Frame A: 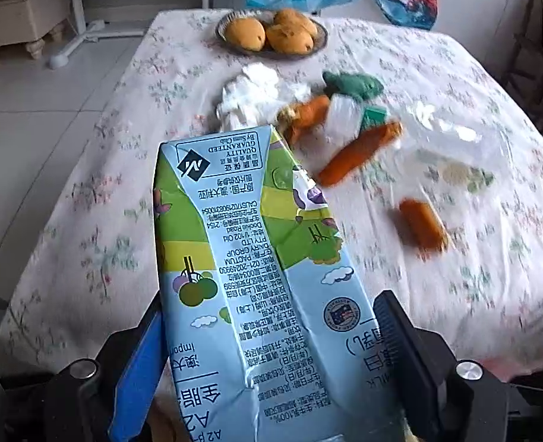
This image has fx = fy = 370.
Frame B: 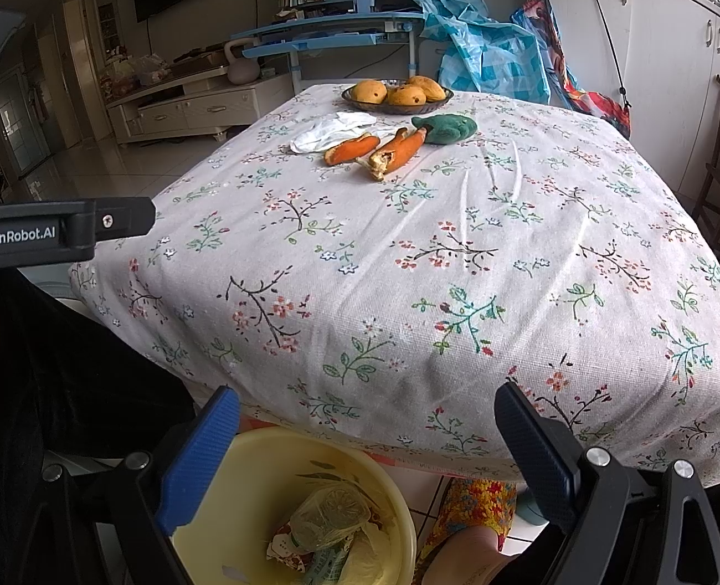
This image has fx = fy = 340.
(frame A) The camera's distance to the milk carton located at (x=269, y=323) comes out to 9.9 centimetres.
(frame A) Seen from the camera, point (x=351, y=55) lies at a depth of 44.7 centimetres.
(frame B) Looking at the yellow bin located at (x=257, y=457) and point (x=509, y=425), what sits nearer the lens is point (x=509, y=425).
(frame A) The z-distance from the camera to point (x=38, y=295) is 20.2 centimetres.
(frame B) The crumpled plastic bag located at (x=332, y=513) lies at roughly 33.2 centimetres from the camera.
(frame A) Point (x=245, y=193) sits 11.8 centimetres from the camera.
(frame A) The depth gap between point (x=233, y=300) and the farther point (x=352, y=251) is 14.3 centimetres.
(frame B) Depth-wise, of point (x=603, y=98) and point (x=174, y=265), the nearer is point (x=174, y=265).
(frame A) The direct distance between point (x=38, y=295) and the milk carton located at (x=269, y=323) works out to 18.6 centimetres.
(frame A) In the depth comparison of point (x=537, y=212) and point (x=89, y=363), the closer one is point (x=89, y=363).
